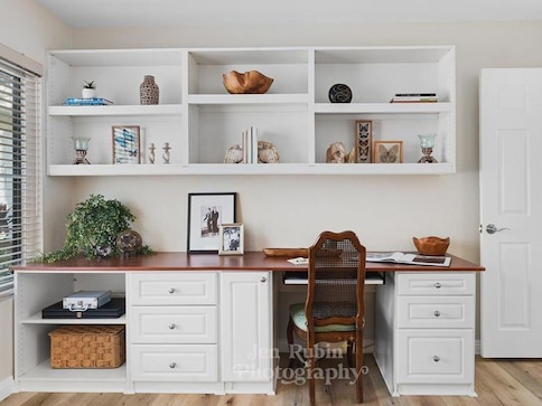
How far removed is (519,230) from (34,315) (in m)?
3.37

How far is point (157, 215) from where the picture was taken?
3.37 metres

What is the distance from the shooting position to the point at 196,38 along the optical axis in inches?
131

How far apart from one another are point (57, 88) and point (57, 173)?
64cm

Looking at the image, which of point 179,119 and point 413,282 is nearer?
point 413,282

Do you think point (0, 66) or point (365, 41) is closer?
point (0, 66)

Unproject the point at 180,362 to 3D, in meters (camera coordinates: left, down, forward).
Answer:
(0.55, 0.98, 2.67)

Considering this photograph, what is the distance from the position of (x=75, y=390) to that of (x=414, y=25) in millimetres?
3454

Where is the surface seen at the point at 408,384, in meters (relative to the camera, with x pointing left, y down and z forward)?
(-0.83, 1.10, 2.56)

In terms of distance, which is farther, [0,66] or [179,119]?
[179,119]

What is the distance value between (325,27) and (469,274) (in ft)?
6.78

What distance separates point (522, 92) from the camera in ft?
9.89

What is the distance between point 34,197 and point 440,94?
2.93 m

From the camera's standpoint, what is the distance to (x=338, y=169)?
115 inches

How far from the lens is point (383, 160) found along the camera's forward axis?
312 cm

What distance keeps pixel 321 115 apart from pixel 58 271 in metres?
2.00

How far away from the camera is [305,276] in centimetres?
262

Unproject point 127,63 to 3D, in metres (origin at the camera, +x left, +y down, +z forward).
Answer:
(1.08, -1.05, 3.29)

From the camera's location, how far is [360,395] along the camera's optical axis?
2.49 meters

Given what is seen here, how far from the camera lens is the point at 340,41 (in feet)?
10.7

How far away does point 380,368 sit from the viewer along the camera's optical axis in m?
2.95
